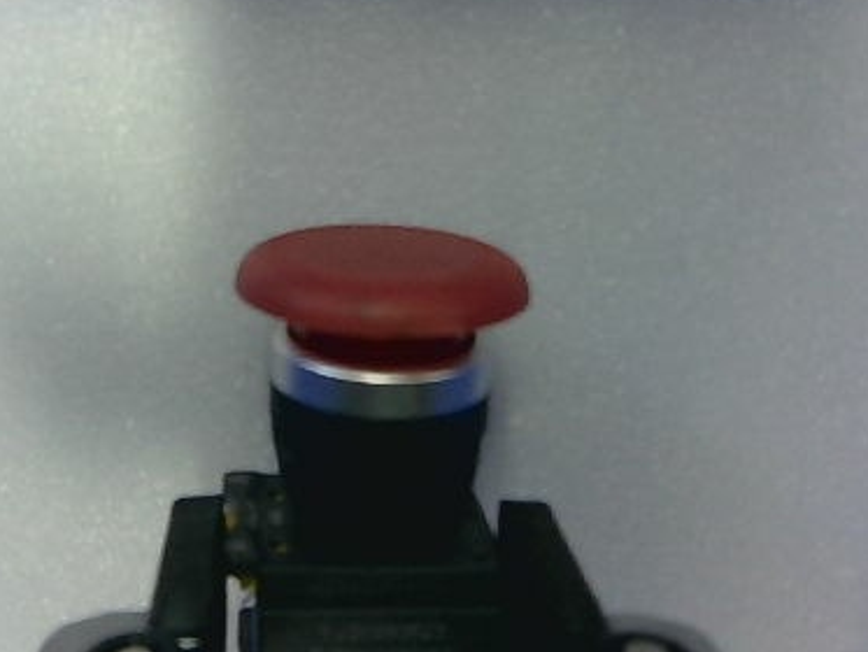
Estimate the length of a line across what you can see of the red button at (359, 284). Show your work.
Physical size ≈ 4.0 cm
Endpoints: (238, 284), (527, 284)
Apparent size = 527 - 238 = 289 px
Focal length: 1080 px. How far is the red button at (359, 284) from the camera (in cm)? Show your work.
Distance from the camera = focal length · physical size / apparent size = 1080 · 4.0 / 289 = 14.9 cm
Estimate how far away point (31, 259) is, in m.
0.185
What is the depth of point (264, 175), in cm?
18.3
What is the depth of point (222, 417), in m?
0.186
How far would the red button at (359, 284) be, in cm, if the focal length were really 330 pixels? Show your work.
Distance from the camera = focal length · physical size / apparent size = 330 · 4.0 / 289 = 4.6 cm
